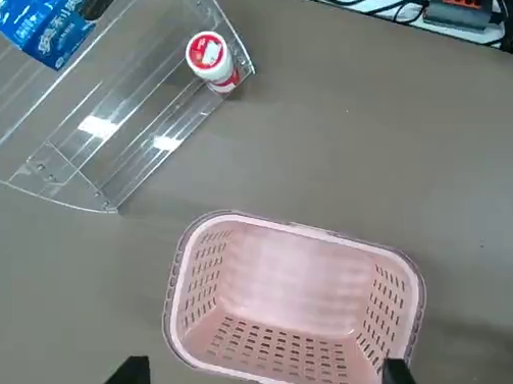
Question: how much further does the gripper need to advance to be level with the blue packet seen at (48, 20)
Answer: about 24.1 cm

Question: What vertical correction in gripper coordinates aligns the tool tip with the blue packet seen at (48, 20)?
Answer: up by 22.5 cm

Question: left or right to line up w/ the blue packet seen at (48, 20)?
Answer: left

